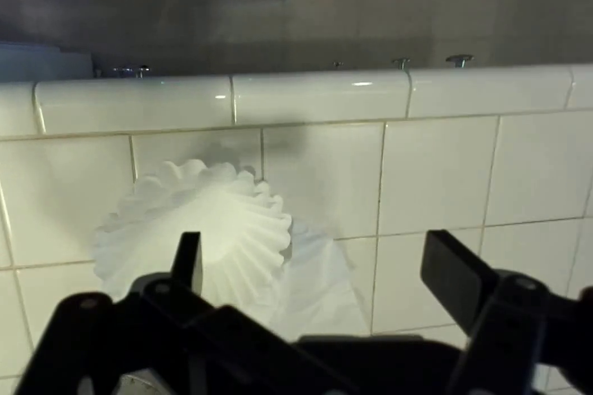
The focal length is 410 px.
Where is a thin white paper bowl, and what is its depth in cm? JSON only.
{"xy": [194, 198], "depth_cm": 32.8}
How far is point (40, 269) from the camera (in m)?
0.370
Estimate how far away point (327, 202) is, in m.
0.391
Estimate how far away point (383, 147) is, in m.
0.381
